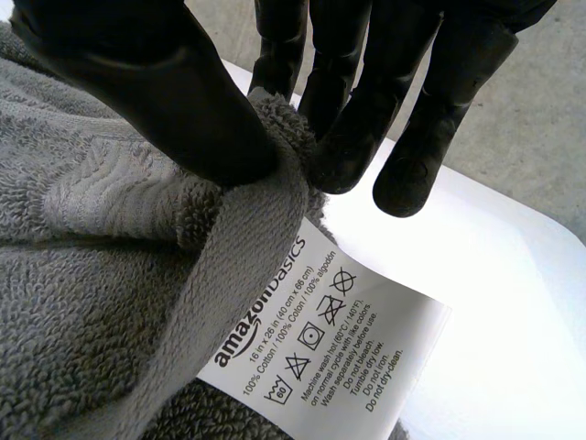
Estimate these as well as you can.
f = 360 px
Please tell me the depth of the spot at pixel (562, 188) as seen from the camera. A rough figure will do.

57 centimeters

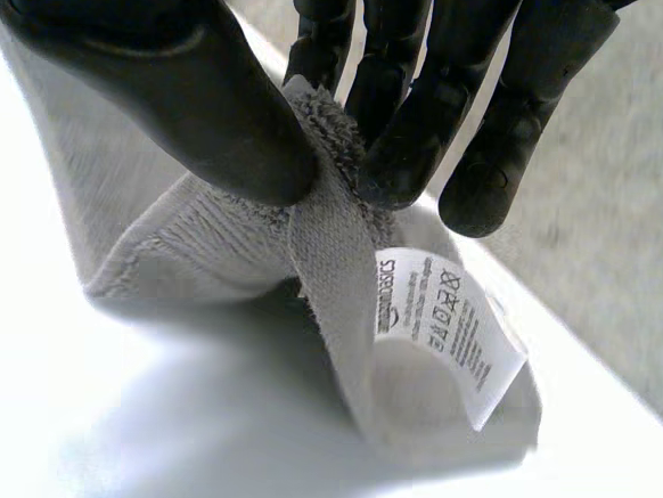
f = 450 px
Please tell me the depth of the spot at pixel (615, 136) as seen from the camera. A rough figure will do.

51 centimeters

